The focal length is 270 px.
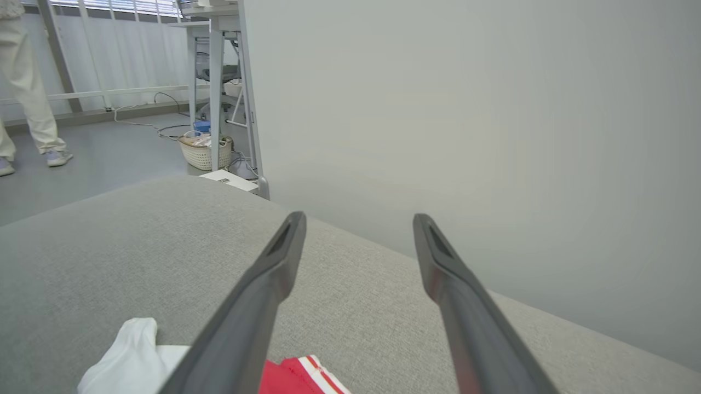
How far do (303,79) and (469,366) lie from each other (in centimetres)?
68.2

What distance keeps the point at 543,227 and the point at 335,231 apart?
347 mm

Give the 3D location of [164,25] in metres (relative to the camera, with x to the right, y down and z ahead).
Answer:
(-1.884, -1.733, 2.642)

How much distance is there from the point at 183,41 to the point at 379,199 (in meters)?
3.310

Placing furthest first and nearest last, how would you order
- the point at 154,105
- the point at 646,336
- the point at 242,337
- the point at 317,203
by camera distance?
the point at 154,105 > the point at 317,203 > the point at 646,336 > the point at 242,337

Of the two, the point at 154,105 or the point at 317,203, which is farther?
the point at 154,105

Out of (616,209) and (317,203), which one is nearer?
(616,209)

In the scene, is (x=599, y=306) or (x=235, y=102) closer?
(x=599, y=306)

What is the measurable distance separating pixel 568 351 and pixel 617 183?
0.247 metres

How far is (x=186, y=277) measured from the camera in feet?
1.069

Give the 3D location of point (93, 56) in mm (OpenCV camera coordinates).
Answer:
(-2270, -1246, 2264)

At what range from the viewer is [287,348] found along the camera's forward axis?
0.836 feet

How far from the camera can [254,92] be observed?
77.6cm

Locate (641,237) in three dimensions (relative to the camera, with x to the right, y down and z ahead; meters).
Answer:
(0.417, 0.058, 0.366)

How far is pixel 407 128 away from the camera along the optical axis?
528mm

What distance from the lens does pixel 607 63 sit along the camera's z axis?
0.325 m

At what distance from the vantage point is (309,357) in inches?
9.52

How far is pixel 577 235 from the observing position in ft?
1.364

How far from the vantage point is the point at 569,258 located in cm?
43.4

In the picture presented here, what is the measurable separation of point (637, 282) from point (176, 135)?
265.8 cm

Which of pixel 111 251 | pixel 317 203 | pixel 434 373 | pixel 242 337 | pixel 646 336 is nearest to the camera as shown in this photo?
pixel 242 337

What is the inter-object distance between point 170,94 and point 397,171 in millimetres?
3302

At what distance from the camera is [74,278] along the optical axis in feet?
1.036
